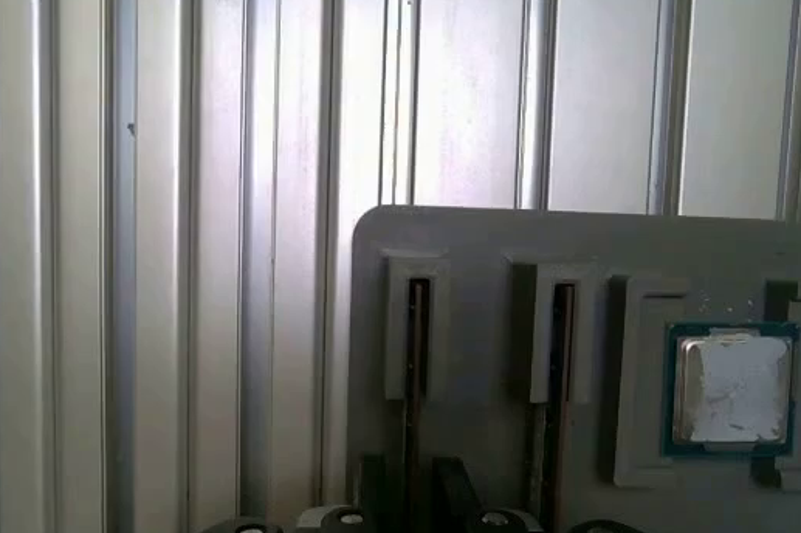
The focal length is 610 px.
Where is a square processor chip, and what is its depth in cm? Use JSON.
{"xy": [730, 372], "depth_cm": 16.1}
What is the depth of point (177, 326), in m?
0.177
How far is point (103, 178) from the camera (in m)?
0.173
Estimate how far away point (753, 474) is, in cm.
17.6
